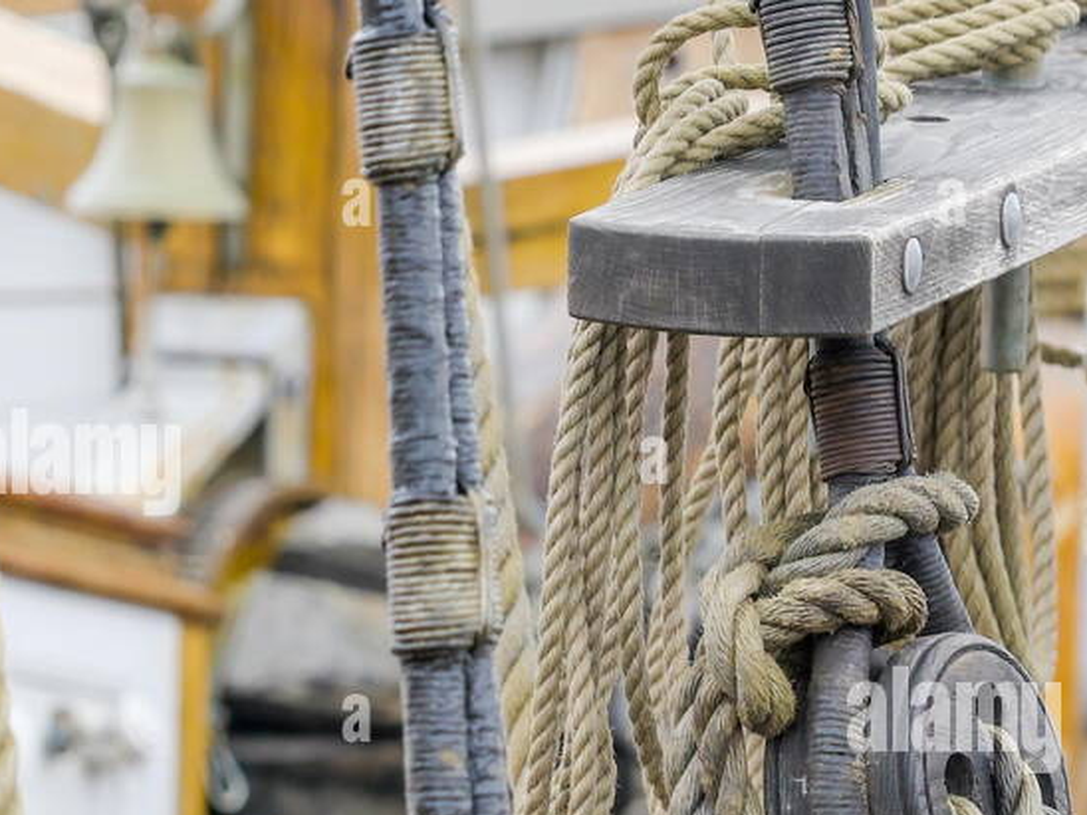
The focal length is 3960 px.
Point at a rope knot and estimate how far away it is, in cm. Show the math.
Pixel: (818, 587)
Edges: (715, 673), (953, 476)
Size in pixels = √((953 − 715)² + (673 − 476)²) = 309 px
Actual size ≈ 12.6 cm
Depth = focal length × actual size / size in pixels = 3960 × 12.6 / 309 = 161.5 cm
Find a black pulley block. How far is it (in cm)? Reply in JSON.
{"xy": [899, 800], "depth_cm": 160.0}
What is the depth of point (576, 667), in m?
1.788
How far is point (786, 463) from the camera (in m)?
1.804
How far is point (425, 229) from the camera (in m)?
1.488
